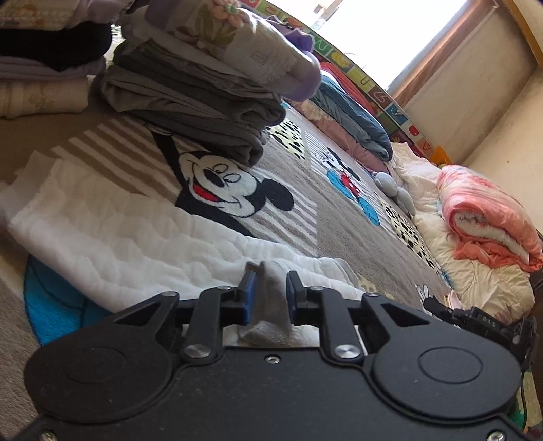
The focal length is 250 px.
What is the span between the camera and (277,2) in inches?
44.36

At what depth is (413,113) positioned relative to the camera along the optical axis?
1439mm

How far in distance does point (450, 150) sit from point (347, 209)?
168.1 cm

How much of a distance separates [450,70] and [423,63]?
21.7 centimetres

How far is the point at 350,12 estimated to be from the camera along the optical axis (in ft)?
3.883

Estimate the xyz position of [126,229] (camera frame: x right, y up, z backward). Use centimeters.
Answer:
(-9.7, -0.7, -14.8)

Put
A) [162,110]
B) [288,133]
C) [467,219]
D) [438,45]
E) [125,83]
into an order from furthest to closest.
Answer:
[438,45]
[467,219]
[288,133]
[162,110]
[125,83]

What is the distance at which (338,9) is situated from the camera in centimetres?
118.1

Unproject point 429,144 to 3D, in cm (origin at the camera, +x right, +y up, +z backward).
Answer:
(112.2, 53.0, -150.4)

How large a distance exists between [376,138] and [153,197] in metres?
1.183

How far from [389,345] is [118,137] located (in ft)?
0.911

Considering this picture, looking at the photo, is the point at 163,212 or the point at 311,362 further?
the point at 163,212

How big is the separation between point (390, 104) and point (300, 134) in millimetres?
1074

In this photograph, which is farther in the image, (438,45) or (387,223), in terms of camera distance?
(438,45)

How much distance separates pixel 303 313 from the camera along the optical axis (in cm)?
9.5

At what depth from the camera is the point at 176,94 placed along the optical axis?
10.20 inches

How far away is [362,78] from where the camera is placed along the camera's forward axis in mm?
1319

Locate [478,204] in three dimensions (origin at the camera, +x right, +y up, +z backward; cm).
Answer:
(78.9, 5.5, -73.2)

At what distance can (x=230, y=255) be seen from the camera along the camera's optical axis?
191 millimetres

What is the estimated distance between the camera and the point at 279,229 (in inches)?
11.31

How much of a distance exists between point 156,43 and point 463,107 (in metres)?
2.011

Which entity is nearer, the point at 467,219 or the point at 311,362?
the point at 311,362

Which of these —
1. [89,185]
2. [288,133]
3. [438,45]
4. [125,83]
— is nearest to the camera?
[89,185]
